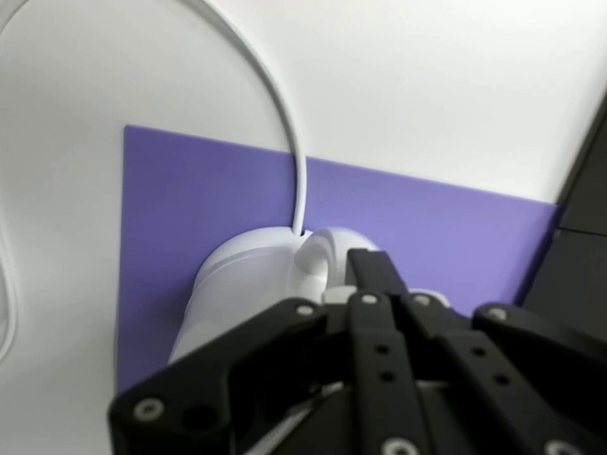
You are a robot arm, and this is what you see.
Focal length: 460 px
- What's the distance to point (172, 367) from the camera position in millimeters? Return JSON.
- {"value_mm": 97}
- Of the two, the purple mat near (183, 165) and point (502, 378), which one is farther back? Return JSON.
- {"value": "purple mat near (183, 165)"}
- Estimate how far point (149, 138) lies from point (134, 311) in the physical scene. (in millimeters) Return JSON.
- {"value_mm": 143}
